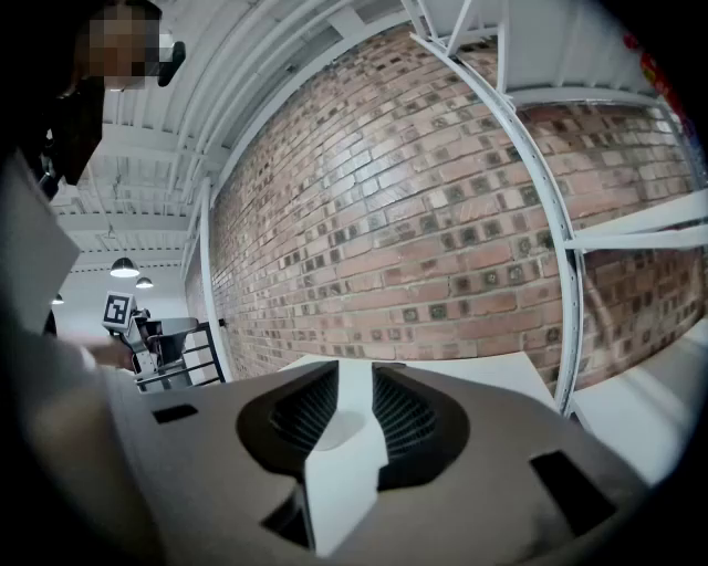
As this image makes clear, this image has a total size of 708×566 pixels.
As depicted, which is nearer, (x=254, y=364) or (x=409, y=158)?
(x=409, y=158)

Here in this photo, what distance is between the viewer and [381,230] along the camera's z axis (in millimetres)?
508

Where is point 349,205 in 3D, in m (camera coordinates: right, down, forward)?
(-0.016, -0.266, 0.565)

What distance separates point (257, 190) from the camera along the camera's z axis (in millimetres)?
935

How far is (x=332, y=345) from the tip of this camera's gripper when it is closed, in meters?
0.597

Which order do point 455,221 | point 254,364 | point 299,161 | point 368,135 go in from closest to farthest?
point 455,221
point 368,135
point 299,161
point 254,364

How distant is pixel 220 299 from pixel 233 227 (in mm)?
859

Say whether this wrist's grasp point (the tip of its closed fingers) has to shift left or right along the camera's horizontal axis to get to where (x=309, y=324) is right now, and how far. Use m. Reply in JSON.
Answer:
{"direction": "left", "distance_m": 0.194}

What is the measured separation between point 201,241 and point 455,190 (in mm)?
1998

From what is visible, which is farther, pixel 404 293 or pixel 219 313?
pixel 219 313

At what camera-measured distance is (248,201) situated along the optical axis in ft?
3.321

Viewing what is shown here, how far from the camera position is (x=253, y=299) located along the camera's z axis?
40.06 inches

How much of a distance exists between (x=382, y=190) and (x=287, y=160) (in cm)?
63.1

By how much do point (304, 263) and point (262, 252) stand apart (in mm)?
394

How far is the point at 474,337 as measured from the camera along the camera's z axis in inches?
14.98

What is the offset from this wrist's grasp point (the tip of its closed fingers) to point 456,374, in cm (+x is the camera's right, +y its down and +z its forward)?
(26.2, 18.3, 23.4)

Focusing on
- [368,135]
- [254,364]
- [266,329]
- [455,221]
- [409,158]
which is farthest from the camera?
[254,364]

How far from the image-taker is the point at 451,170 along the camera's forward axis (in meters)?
0.376

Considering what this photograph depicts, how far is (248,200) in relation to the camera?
101.1cm

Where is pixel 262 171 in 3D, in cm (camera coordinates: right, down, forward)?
(-59.4, -70.3, 89.5)

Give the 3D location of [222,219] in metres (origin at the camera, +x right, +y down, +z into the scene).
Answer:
(-1.312, -0.602, 1.362)

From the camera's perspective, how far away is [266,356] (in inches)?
39.55

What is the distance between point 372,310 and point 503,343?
40.3 centimetres

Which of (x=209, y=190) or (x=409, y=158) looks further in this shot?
(x=209, y=190)

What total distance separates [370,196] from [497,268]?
43.4cm

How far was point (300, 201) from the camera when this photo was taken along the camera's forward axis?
70.3 cm

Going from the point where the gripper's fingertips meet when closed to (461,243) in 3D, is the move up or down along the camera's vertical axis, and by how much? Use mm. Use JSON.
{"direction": "up", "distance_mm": 147}
